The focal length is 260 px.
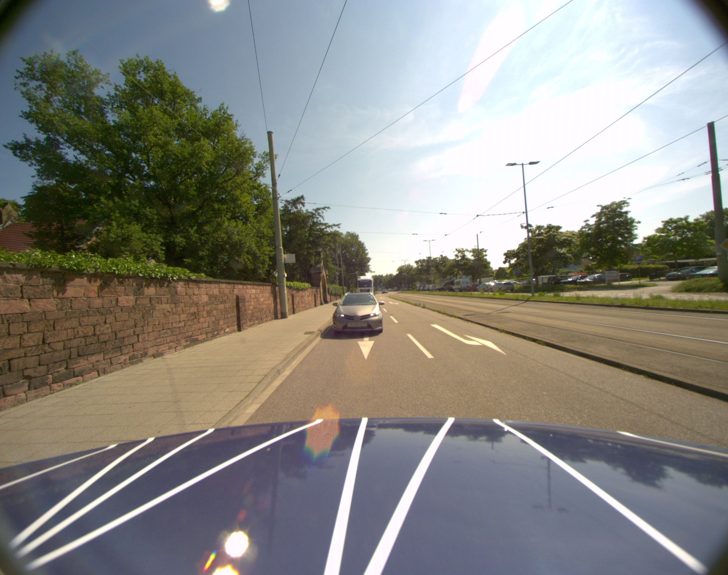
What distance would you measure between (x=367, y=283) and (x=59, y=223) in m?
32.9

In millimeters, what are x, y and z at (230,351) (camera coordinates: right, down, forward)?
(-3777, 1709, 7153)

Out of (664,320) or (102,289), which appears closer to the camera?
(102,289)

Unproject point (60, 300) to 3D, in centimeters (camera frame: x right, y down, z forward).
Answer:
(-505, 16, 424)

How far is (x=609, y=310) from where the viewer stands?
11547 mm

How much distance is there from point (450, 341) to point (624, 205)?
1452 inches

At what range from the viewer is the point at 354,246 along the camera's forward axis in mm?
66710

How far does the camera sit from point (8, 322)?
3631 millimetres

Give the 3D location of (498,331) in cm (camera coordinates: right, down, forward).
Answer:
(454, 139, 871)

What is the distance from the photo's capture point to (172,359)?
651cm

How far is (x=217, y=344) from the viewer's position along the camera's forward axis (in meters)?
8.20

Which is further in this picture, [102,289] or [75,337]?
[102,289]

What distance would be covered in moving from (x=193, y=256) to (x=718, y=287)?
34826 mm

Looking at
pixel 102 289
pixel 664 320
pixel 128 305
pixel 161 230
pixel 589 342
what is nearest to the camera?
pixel 102 289

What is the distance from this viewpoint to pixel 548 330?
8468 mm

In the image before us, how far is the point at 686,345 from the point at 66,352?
40.2ft

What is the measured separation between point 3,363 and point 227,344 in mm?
4655

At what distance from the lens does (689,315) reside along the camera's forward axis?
8.80 meters

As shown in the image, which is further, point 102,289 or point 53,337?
point 102,289

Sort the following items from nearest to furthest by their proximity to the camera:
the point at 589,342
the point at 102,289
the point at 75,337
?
the point at 75,337 < the point at 102,289 < the point at 589,342

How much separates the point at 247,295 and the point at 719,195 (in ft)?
91.4

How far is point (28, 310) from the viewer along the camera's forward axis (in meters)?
3.84

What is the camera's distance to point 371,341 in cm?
823
